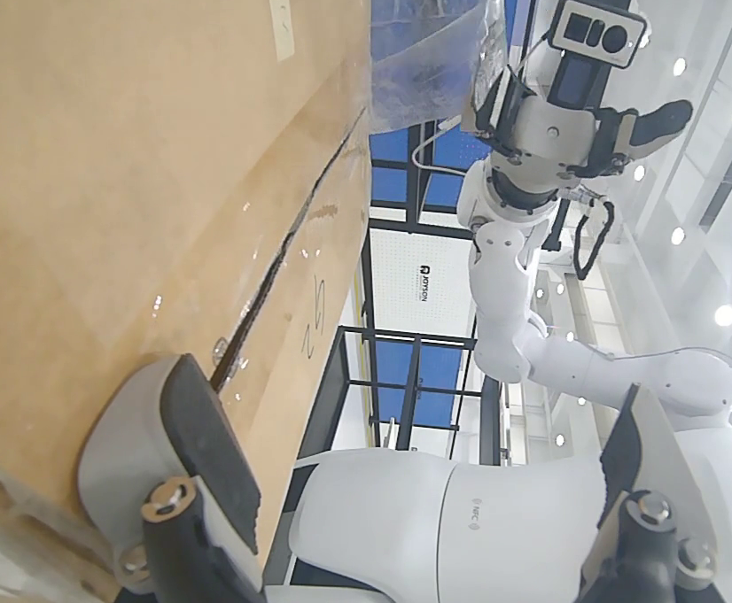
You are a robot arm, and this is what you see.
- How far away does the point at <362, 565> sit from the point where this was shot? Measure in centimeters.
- 45.5 cm.
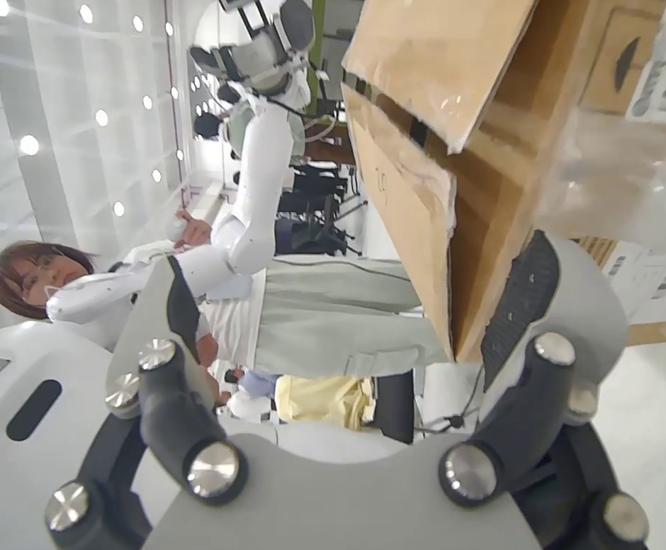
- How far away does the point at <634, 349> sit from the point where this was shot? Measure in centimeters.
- 24.2 cm.
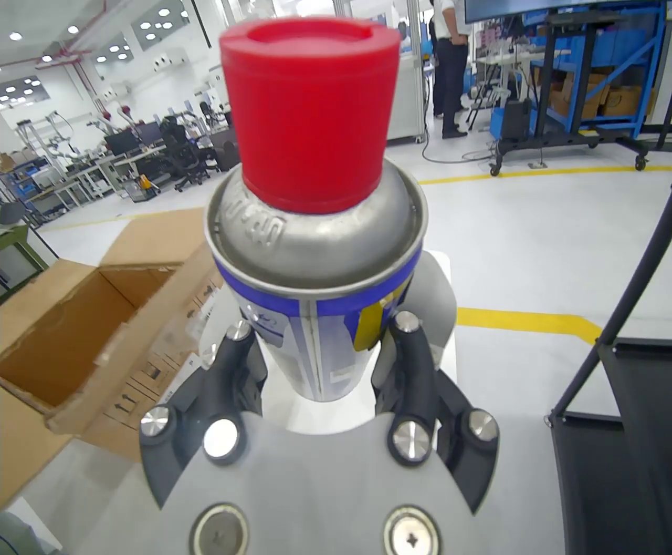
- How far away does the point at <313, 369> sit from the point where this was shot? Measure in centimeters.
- 9.7 cm.
